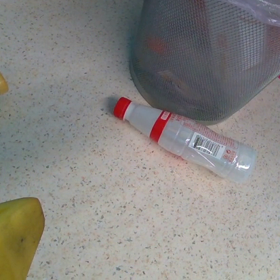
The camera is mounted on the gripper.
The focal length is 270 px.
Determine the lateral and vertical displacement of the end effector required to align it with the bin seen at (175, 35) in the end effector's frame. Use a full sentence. Aligning the claw with the bin seen at (175, 35) in the gripper's frame takes 0.2 centimeters right and 1.8 centimeters up.
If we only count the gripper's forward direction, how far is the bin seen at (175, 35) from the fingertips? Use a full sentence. Ignoring sideways offset, the bin seen at (175, 35) is ahead of the fingertips along the gripper's pointing direction by 24.6 centimeters.
